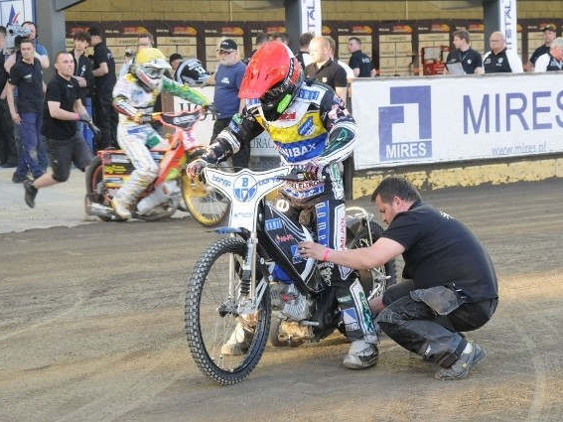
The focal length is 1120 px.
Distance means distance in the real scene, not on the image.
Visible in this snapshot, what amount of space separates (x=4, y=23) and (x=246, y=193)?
13.8 metres

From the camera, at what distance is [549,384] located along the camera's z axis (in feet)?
18.8

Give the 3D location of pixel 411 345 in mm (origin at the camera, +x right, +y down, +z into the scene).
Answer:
(707, 728, 6067)

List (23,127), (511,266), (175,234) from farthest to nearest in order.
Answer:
(23,127)
(175,234)
(511,266)

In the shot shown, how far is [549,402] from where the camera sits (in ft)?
17.8

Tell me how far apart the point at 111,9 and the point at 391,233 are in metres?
16.3

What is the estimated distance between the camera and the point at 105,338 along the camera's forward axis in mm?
6949

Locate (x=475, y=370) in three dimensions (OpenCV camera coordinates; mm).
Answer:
(1048, 865, 6043)

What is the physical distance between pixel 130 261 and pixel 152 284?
1.05 metres

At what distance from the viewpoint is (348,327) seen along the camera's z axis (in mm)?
6274

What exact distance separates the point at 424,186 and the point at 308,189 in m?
8.61

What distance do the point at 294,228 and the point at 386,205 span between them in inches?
20.6

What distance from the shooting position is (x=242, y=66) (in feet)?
45.2

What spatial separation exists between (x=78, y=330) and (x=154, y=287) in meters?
1.38

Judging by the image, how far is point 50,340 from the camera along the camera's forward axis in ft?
22.7

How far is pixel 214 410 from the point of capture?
538 centimetres

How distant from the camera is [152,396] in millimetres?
5644

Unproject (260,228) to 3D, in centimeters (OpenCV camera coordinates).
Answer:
(-11, 9, 592)

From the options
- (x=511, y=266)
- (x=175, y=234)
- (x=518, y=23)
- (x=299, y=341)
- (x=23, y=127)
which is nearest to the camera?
(x=299, y=341)

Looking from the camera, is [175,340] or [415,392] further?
[175,340]

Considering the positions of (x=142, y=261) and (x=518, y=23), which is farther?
(x=518, y=23)

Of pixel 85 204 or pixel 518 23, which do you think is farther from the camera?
pixel 518 23

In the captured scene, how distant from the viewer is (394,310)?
6.13 metres
